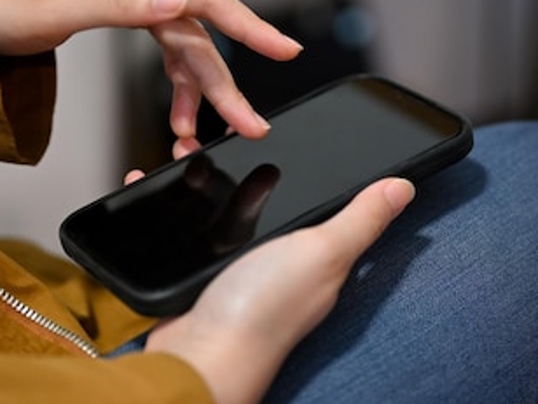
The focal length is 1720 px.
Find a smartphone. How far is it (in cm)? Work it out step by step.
Position in the image: (259, 188)
Edges: (84, 268), (441, 107)
Apparent span = √((441 - 84)² + (268 - 107)²) = 392 px
Real span ≈ 13.5 cm
Depth = focal length · real span / apparent span = 1720 · 13.5 / 392 = 59.2 cm
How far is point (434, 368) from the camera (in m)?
0.556
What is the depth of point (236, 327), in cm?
52.0
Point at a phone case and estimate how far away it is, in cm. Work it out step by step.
Position in the image: (315, 215)
Edges: (95, 275), (469, 125)
Apparent span = √((469 - 95)² + (275 - 125)²) = 403 px
Real span ≈ 13.2 cm
Depth = focal length · real span / apparent span = 1720 · 13.2 / 403 = 56.3 cm
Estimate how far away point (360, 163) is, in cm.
60.2
